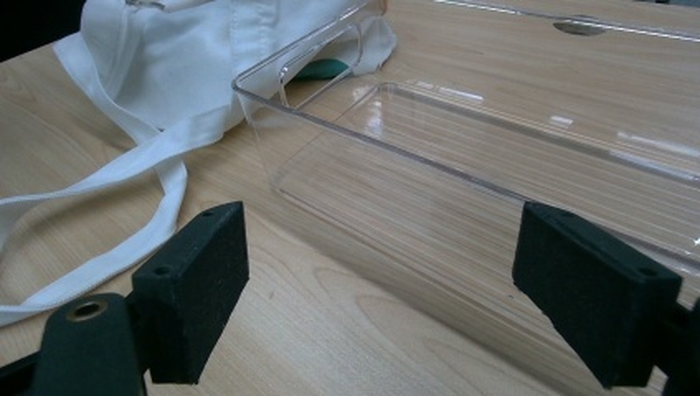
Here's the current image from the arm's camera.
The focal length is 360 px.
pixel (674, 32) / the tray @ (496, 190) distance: 38.0 centimetres
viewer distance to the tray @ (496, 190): 12.2 centimetres
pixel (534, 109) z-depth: 28.1 centimetres
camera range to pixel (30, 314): 18.9 centimetres
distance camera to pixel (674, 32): 34.6 centimetres
